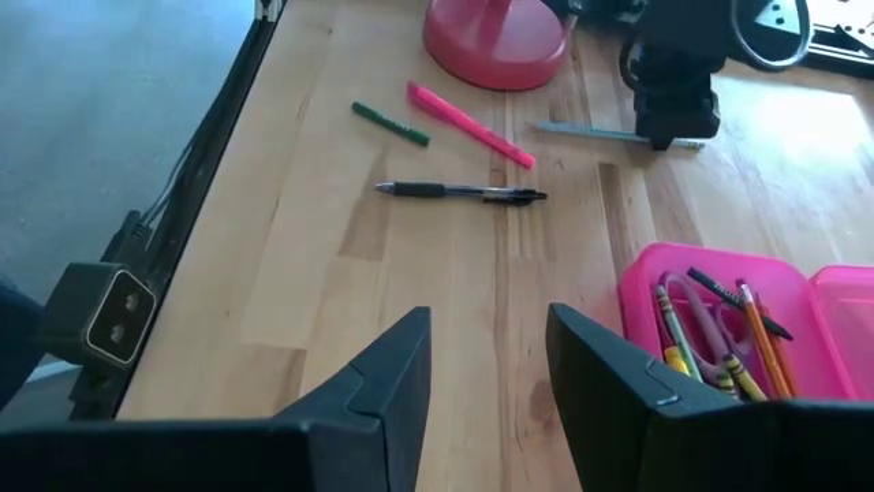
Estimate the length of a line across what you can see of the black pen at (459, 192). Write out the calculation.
Actual span ≈ 13.8 cm
Endpoints: (376, 188), (545, 198)
Span in the image = sqrt((545 - 376)^2 + (198 - 188)^2) = 169 px
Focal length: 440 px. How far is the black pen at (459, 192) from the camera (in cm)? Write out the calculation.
Distance = focal length * actual span / span in the image = 440 * 13.8 / 169 = 35.9 cm
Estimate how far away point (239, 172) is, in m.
0.33
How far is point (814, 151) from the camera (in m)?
0.47
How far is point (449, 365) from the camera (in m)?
0.29
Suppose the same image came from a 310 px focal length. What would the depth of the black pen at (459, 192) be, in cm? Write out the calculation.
Distance = focal length * actual span / span in the image = 310 * 13.8 / 169 = 25.3 cm
